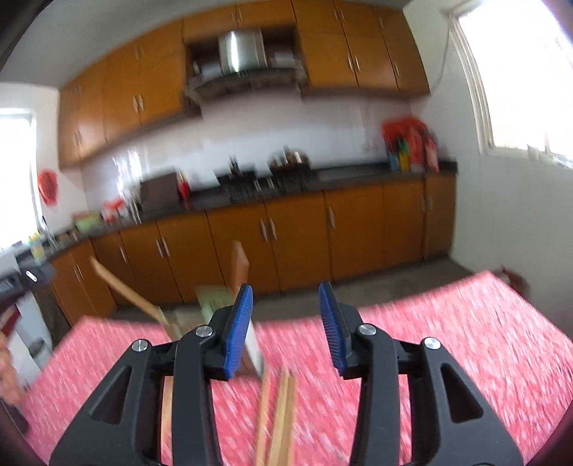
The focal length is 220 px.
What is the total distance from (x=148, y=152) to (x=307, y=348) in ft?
6.923

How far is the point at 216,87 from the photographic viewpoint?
50.39 inches

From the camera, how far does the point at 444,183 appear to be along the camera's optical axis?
4.504ft

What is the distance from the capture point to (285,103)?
1665 mm

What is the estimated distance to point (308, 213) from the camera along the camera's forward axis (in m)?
1.380

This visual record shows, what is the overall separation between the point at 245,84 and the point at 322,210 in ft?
3.601

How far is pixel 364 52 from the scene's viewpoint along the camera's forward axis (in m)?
1.229

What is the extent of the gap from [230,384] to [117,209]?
2.150m

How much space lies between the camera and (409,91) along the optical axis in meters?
1.360

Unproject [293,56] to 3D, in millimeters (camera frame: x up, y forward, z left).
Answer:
(1588, 1526, -62)

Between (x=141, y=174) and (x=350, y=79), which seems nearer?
(x=350, y=79)

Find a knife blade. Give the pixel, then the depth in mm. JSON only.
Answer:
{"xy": [254, 349], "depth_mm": 310}

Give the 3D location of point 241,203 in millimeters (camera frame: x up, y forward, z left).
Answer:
(183, 1329, 273)

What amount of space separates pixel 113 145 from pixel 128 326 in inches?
72.10

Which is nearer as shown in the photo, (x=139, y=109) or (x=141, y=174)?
(x=139, y=109)

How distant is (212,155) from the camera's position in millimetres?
1747

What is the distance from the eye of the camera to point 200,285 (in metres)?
1.480

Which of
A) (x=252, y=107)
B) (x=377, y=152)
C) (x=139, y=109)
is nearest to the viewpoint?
(x=139, y=109)
